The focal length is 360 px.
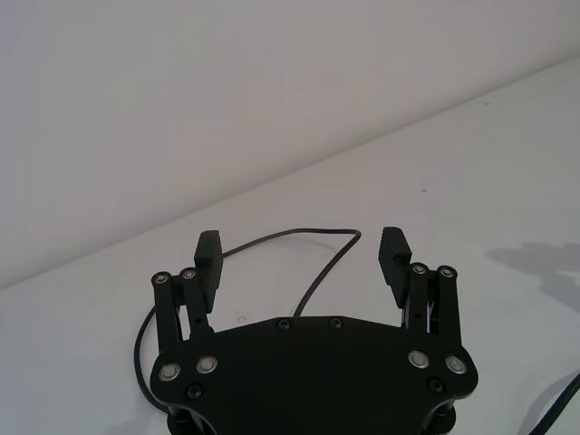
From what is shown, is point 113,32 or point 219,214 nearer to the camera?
point 113,32

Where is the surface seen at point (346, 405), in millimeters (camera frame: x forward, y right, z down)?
(97, 16, 51)

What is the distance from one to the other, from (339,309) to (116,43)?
0.391 meters

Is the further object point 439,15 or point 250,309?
point 439,15

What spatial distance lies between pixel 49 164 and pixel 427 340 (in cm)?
45.4

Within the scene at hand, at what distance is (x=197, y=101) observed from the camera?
18.47 inches

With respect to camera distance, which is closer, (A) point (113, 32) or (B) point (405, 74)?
(A) point (113, 32)

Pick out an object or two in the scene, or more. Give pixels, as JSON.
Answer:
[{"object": "cable", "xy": [308, 232]}]

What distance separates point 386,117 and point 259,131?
0.247 meters

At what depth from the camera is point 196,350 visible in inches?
4.45

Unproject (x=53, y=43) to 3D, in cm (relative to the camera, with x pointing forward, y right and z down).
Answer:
(37.8, -25.3, -18.8)

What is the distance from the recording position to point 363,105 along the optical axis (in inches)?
23.65

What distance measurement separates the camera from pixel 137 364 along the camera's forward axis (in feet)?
1.170

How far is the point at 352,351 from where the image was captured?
112 mm

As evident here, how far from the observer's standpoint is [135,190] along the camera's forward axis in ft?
1.544

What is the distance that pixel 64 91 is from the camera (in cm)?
39.7

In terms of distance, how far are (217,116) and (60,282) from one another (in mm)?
311

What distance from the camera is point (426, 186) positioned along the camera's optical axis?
0.523 m
